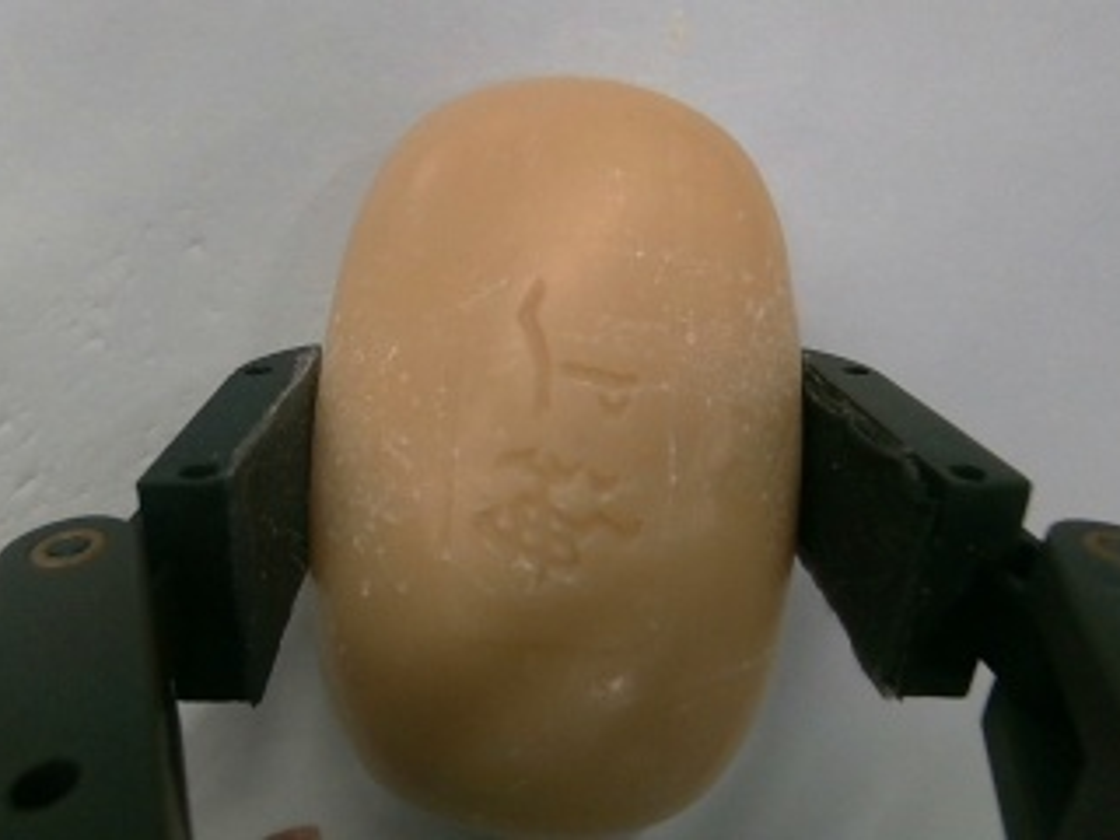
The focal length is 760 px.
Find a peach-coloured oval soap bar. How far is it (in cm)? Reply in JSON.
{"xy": [558, 411], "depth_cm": 7.8}
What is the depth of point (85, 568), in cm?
6.8
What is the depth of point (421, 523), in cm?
8.0
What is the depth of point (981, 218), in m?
0.113
